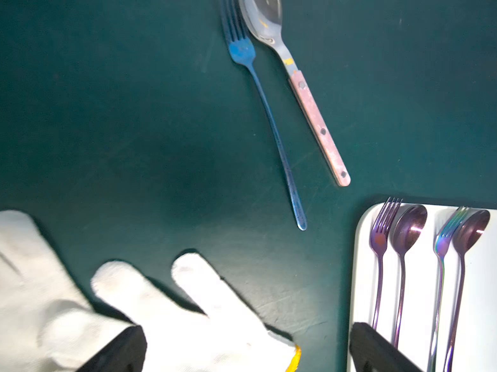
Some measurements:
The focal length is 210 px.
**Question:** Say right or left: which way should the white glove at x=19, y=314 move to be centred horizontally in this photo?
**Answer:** right

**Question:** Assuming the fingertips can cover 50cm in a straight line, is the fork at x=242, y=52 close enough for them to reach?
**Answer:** Yes

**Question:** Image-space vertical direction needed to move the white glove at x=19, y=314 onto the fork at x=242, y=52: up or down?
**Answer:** up

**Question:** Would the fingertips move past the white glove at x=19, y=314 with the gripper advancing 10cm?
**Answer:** Yes

